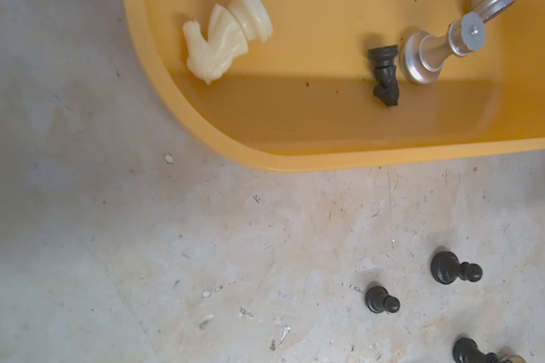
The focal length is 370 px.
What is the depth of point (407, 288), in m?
0.240
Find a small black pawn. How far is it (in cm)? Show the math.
Pixel: (448, 268)
Endpoints: (431, 260), (475, 281)
Span in the image = sqrt((475 - 431)^2 + (281 - 260)^2) = 49 px
Real span: about 2.9 cm
Depth = focal length * real span / span in the image = 370 * 2.9 / 49 = 21.9 cm
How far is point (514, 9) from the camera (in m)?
0.248
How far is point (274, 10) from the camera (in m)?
0.191
